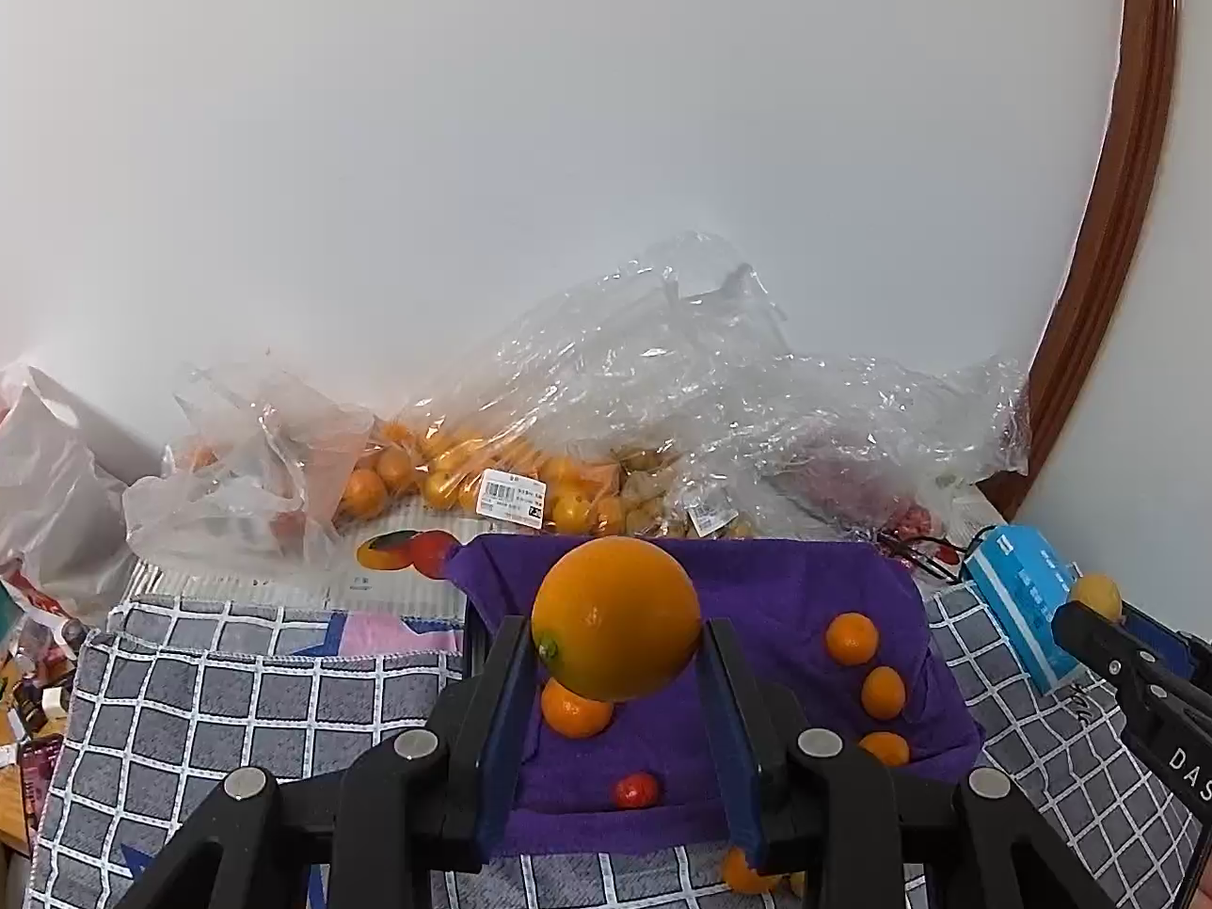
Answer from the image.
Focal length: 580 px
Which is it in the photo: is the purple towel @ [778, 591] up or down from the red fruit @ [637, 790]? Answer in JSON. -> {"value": "up"}
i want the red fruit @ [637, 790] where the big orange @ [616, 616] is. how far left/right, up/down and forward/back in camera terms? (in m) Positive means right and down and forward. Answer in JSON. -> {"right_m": -0.012, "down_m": -0.138, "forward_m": -0.175}
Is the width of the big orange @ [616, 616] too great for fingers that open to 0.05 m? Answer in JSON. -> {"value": false}
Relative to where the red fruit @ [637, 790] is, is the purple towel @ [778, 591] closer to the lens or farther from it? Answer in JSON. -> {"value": "farther"}
